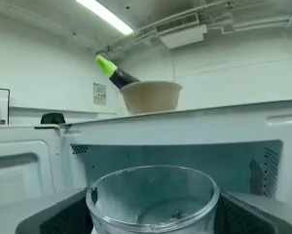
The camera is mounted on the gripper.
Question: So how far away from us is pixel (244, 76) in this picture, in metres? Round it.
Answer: Approx. 2.73 m.

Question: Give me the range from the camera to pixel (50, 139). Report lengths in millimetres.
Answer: Approx. 225 mm.

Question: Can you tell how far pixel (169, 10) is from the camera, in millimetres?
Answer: Approx. 2923 mm.

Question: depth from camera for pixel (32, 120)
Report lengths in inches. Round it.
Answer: Approx. 99 in.

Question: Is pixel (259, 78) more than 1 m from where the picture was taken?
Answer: Yes.

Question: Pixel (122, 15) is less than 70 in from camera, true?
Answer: No.

